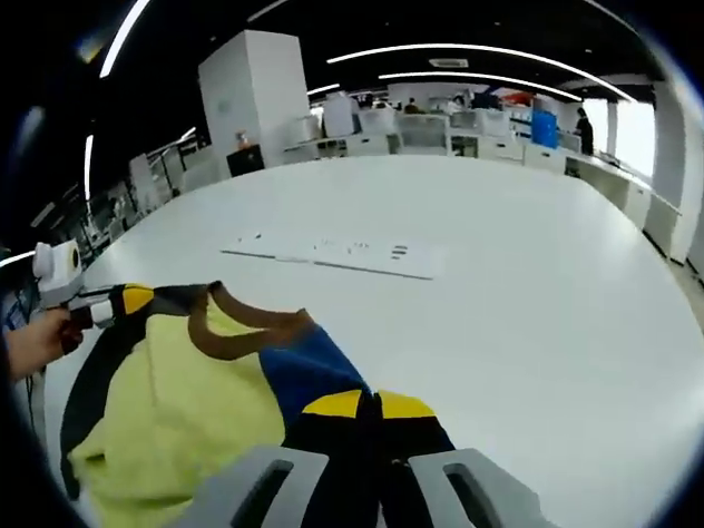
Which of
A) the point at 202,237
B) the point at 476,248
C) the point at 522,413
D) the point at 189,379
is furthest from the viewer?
the point at 202,237

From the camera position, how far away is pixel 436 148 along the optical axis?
66.50 inches

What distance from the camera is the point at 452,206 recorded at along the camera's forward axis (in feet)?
0.96

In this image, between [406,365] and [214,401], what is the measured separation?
0.13 meters

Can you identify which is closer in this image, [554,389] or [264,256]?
[554,389]

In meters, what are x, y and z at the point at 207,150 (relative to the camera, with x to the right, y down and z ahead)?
(-2.031, -1.626, 2.600)

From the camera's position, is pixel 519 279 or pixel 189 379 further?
pixel 519 279

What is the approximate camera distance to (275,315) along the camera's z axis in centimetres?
17.6

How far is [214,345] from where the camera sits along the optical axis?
155 mm

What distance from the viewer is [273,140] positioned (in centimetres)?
233.7

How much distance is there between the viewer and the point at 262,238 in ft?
0.99

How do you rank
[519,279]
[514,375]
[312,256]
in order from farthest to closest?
[312,256] → [519,279] → [514,375]

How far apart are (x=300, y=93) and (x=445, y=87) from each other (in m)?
3.53

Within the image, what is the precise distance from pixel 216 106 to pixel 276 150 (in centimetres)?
119.5

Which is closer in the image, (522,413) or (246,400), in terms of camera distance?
(522,413)

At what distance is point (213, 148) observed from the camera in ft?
8.31

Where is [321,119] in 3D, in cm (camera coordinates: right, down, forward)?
(-33.6, -152.8, 214.9)

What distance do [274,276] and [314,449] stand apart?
184 millimetres

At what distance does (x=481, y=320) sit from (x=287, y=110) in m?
3.14

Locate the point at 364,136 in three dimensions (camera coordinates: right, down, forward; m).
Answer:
(0.101, -1.139, 1.885)

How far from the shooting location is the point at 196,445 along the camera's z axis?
0.289 ft

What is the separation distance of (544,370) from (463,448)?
2.72 inches

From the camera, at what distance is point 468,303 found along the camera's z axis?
0.502 ft
